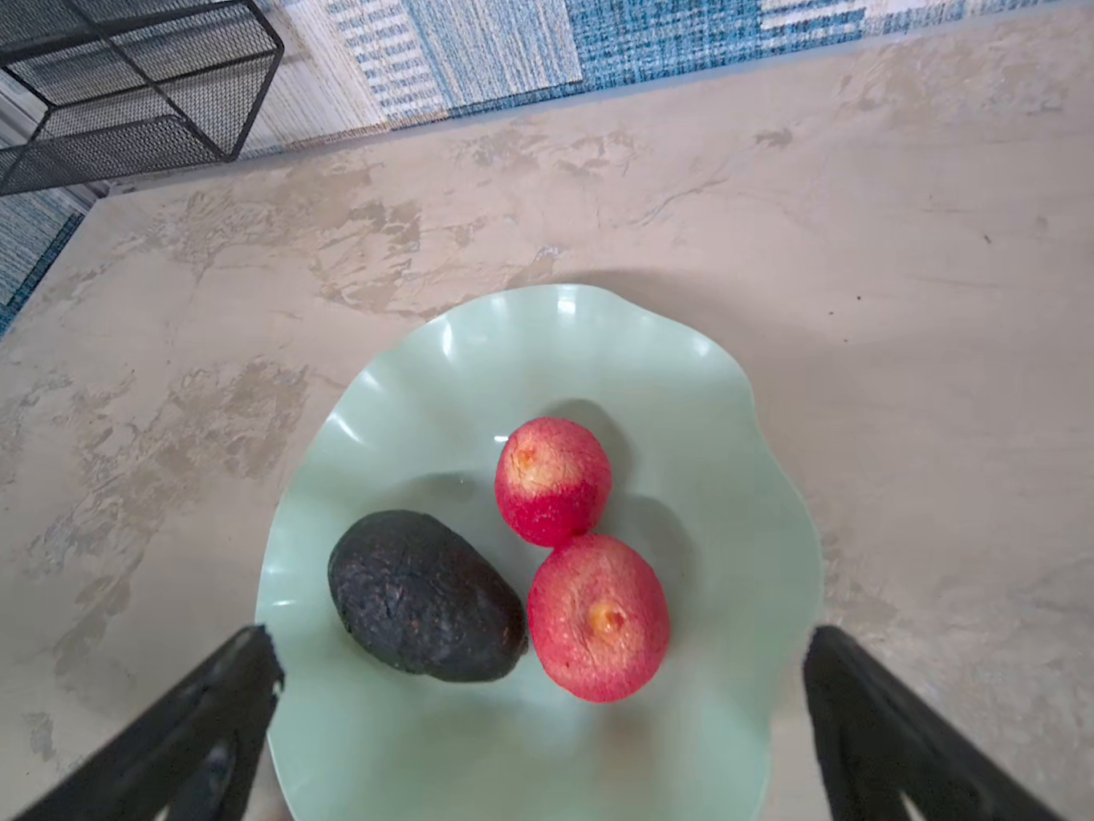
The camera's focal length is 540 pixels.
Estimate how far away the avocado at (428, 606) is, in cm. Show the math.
Real size: about 8.7 cm
Edges: (345, 533), (506, 674)
Size in pixels = sqrt((506 - 345)^2 + (674 - 533)^2) = 214 px
Distance from the camera = focal length * real size / size in pixels = 540 * 8.7 / 214 = 22.0 cm
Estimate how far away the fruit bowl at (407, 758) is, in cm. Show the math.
Real size: about 22.7 cm
Edges: (263, 564), (820, 564)
Size in pixels = 820 - 263 = 557 px
Distance from the camera = focal length * real size / size in pixels = 540 * 22.7 / 557 = 22.0 cm
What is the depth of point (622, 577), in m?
0.203
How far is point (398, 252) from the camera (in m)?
0.415
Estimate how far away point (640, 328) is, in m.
0.242
